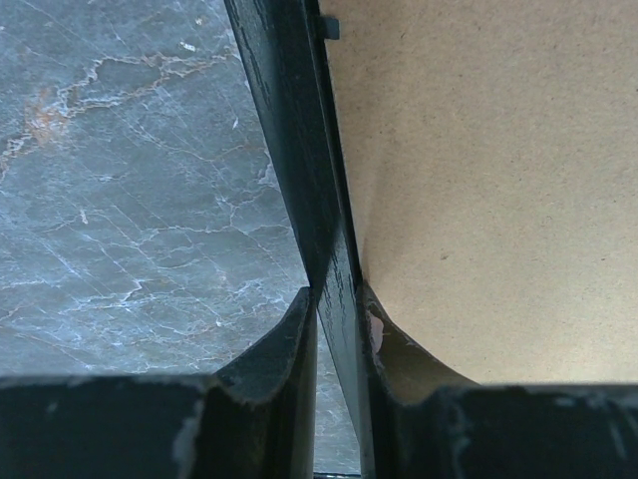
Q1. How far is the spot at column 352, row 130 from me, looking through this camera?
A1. 107 mm

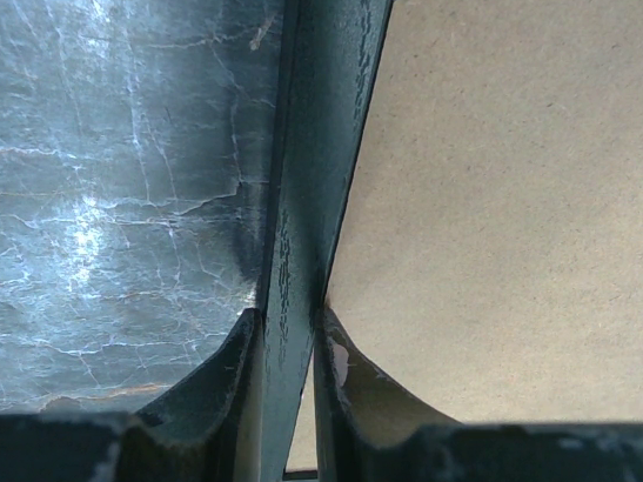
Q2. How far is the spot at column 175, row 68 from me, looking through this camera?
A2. 102 mm

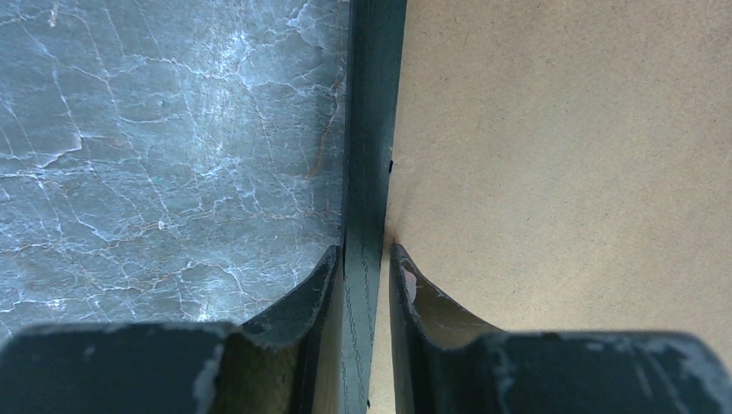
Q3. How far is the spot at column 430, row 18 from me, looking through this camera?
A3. 113 mm

